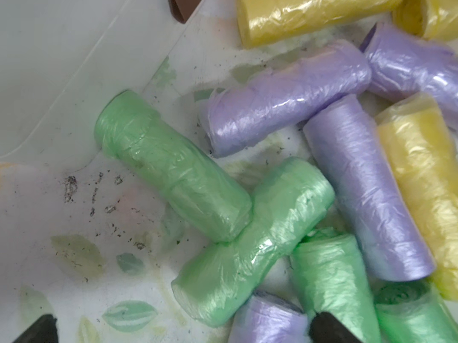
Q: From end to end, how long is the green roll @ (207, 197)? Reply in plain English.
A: Approximately 4 inches.
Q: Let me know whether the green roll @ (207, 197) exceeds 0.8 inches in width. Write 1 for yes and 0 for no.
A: 1
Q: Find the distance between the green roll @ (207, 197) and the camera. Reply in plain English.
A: Estimated at 7 inches.
